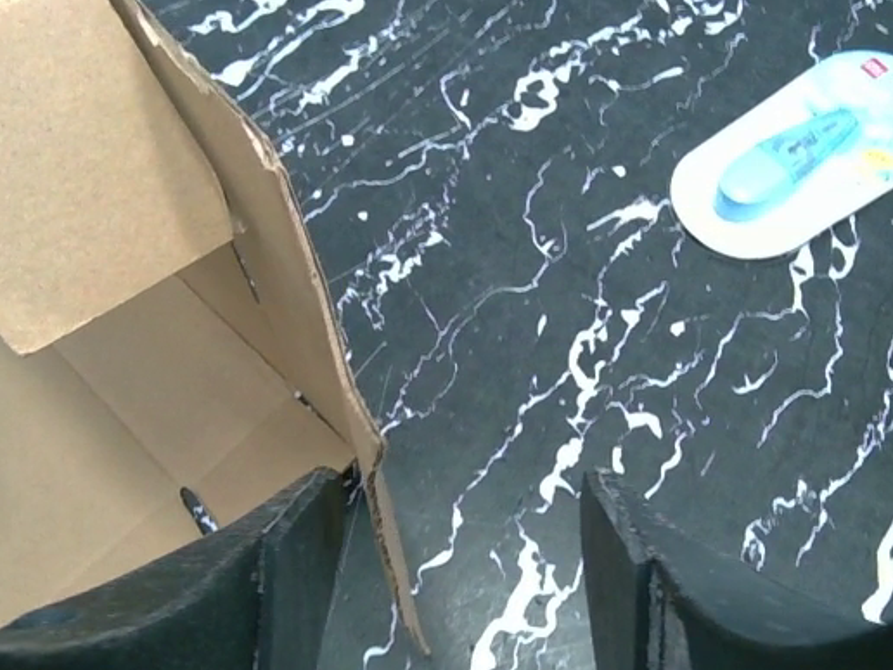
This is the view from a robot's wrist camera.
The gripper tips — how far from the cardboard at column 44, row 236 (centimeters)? 9.7cm.
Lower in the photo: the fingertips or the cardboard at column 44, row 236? The fingertips.
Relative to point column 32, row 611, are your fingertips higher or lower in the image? Higher.
